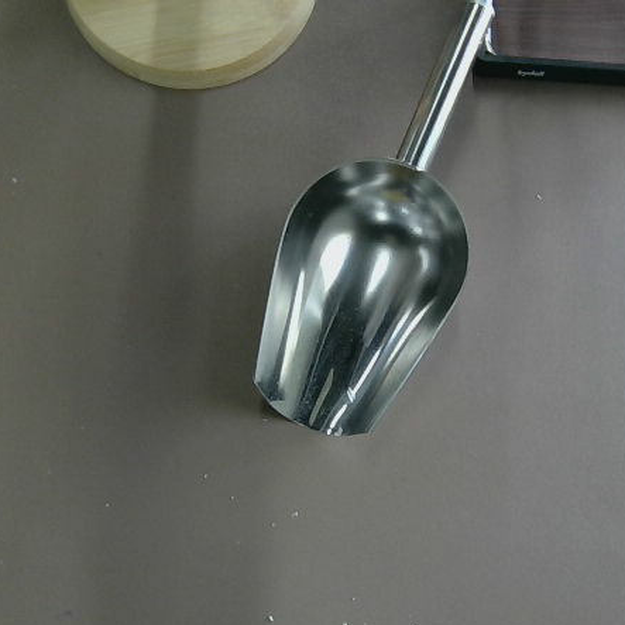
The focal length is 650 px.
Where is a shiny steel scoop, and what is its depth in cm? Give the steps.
Location: (361, 318)
Endpoints: (310, 188), (465, 234)
Size in the image = √((465 - 310)² + (234 - 188)²) = 162 px
Actual size ≈ 8.3 cm
Depth = focal length × actual size / size in the image = 650 × 8.3 / 162 = 33.3 cm
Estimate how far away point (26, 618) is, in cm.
34.2
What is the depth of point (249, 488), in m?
0.356
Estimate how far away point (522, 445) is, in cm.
36.5
